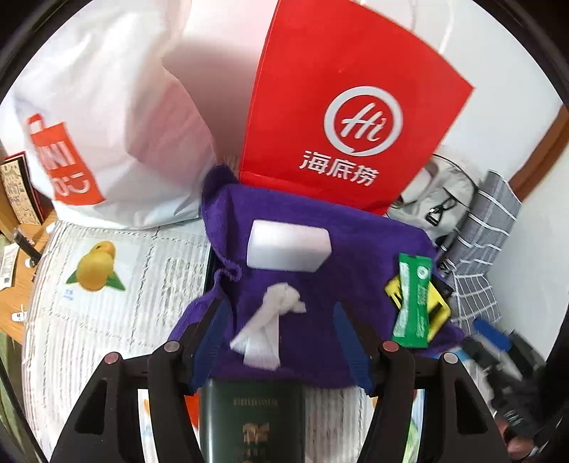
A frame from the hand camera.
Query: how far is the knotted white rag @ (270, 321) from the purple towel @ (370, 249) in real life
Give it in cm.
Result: 18.7 cm
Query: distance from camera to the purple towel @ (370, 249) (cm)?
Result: 30.1 cm
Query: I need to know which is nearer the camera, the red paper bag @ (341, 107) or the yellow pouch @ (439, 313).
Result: the red paper bag
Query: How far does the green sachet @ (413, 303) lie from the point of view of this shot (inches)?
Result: 9.6 in
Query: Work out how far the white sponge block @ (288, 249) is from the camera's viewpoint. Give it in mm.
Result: 212 mm
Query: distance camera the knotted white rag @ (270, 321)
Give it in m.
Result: 0.196 m
